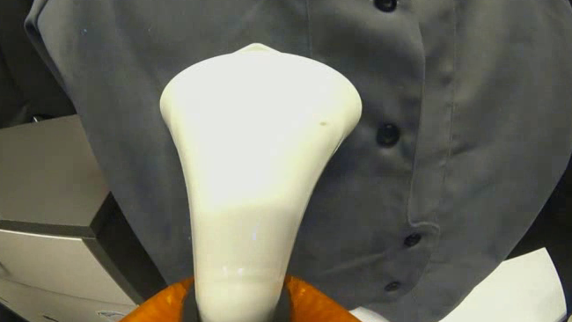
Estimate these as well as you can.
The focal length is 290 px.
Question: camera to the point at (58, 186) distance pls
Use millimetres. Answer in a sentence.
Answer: The camera is separated from the point at (58, 186) by 222 mm.

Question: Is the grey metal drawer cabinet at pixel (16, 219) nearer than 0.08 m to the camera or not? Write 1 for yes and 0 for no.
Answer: 0

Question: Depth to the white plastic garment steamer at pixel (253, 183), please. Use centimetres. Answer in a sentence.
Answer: Measured from the camera, the white plastic garment steamer at pixel (253, 183) is 11.0 cm away.

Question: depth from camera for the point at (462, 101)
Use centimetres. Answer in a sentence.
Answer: From the viewpoint of this photo, the point at (462, 101) is 16.6 cm away.

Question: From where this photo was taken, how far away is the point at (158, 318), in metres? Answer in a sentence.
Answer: The depth of the point at (158, 318) is 0.087 m.

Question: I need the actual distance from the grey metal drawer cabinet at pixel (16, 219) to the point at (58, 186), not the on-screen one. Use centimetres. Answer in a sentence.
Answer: The distance of the grey metal drawer cabinet at pixel (16, 219) from the point at (58, 186) is about 6.2 cm.

